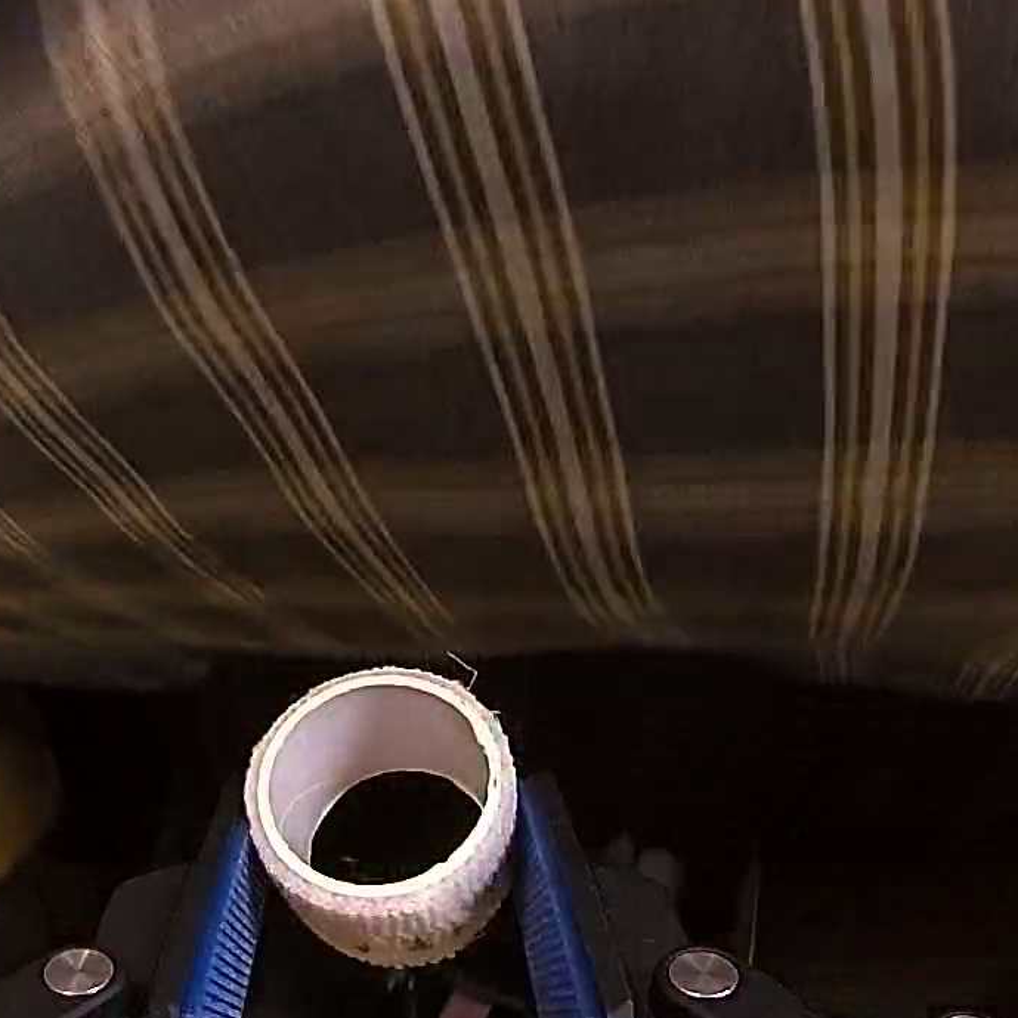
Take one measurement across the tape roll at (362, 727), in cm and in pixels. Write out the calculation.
Actual span: about 4.0 cm
Edges: (381, 668), (381, 964)
Span in pixels = 964 - 668 = 296 px
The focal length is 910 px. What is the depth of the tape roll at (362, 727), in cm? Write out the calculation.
Distance from the camera = focal length * actual span / span in pixels = 910 * 4.0 / 296 = 12.3 cm
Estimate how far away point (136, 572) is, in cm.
18.3
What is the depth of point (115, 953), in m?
0.08
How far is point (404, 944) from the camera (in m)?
0.11
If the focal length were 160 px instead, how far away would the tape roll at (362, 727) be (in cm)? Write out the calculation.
Distance from the camera = focal length * actual span / span in pixels = 160 * 4.0 / 296 = 2.2 cm
